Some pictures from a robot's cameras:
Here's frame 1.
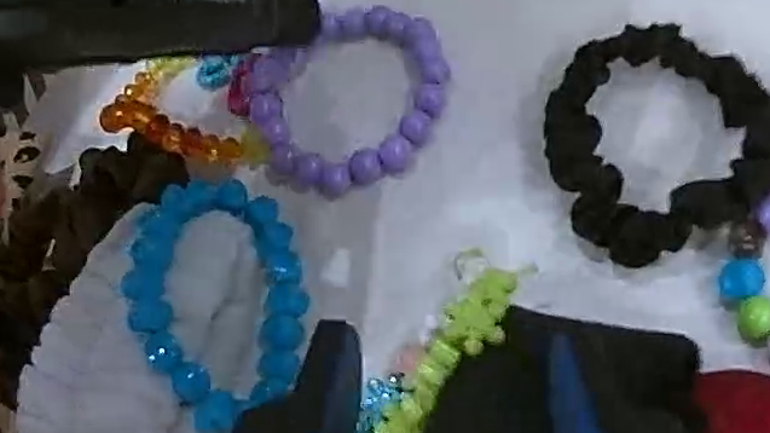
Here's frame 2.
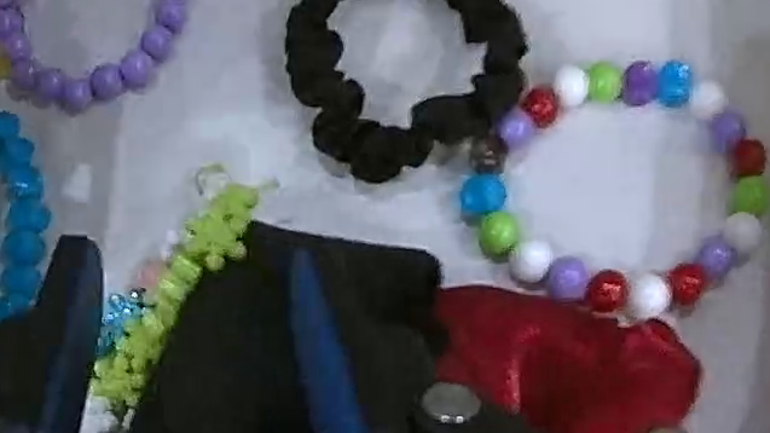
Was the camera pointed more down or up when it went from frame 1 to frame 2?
down
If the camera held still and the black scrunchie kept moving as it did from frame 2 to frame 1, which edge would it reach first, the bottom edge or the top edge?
the bottom edge
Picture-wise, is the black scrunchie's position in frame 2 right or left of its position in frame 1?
left
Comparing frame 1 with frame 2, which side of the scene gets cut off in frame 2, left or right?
left
